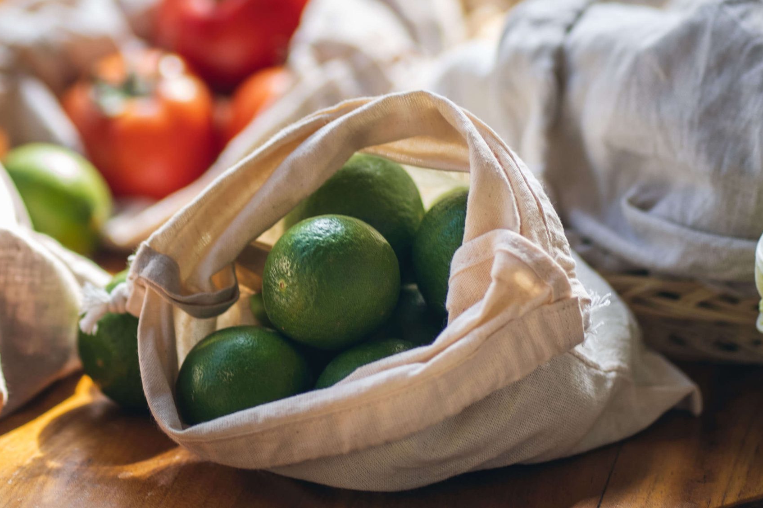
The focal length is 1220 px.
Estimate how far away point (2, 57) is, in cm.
72.1
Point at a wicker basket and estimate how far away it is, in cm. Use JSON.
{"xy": [738, 332], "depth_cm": 52.2}
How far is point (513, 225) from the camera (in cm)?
42.7
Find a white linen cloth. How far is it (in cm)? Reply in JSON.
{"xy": [683, 83], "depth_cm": 50.6}
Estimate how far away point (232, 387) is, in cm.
43.8
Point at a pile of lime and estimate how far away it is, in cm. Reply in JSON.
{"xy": [332, 293], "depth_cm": 43.7}
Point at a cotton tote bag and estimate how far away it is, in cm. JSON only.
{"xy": [439, 392], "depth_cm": 42.1}
